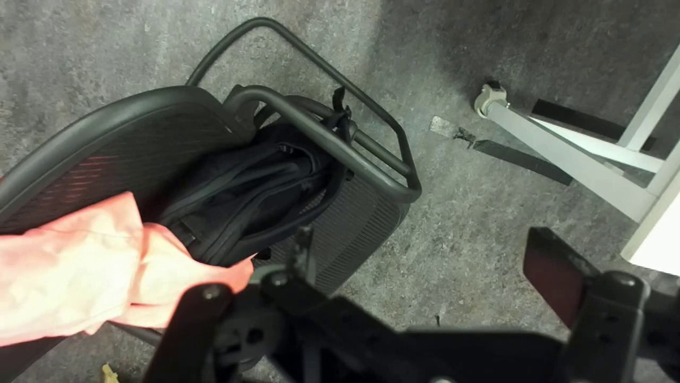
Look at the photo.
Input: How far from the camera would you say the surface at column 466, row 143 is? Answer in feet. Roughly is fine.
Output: 4
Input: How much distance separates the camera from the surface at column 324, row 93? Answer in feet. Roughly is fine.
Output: 4
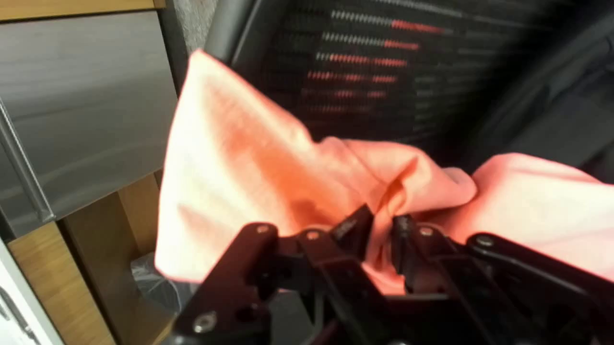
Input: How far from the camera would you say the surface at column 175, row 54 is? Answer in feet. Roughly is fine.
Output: 5
